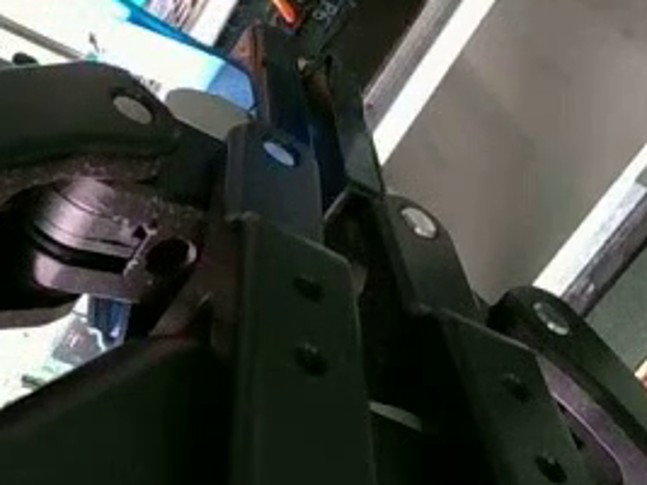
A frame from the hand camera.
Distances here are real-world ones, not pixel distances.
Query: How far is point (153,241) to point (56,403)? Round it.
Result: Around 4 cm.
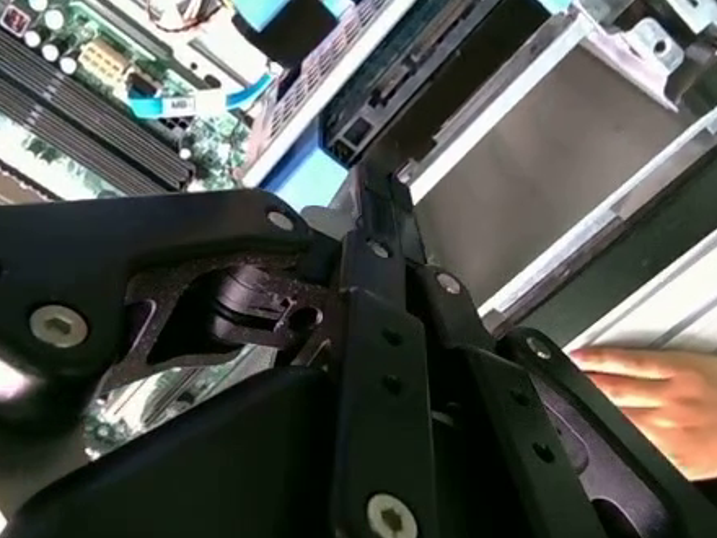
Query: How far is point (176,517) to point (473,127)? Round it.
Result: Around 14 cm.
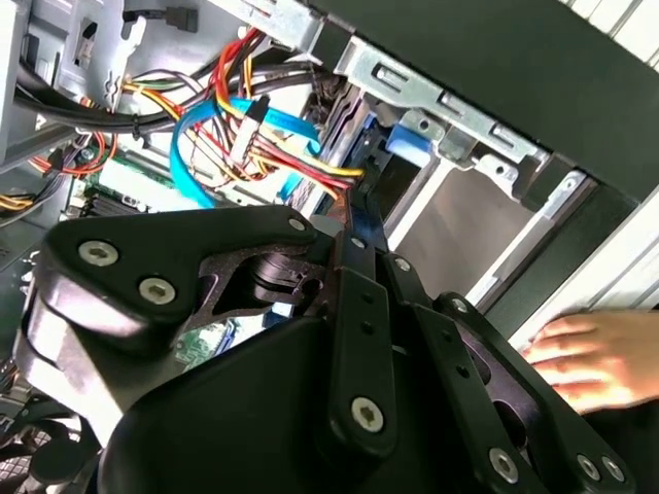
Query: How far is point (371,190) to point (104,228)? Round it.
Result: Around 11 cm.
